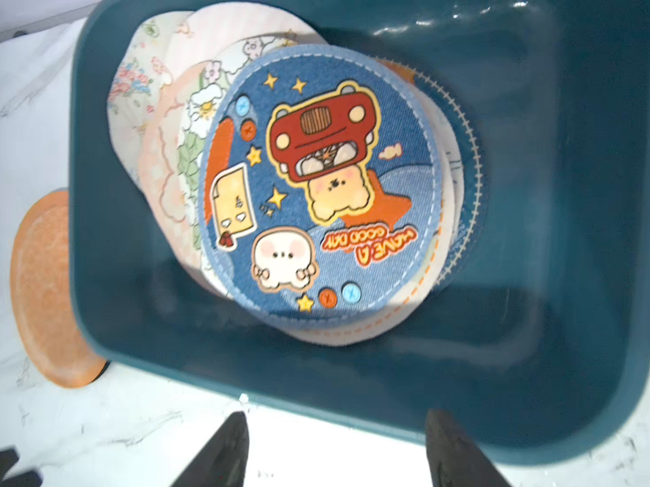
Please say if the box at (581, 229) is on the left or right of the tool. For the box, it's right.
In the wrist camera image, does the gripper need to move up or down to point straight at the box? In the picture, up.
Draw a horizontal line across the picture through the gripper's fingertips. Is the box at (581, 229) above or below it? In the picture, the box at (581, 229) is above the gripper's fingertips.
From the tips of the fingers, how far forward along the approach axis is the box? It's 3.2 inches.
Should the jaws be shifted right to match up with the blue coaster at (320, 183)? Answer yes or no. No
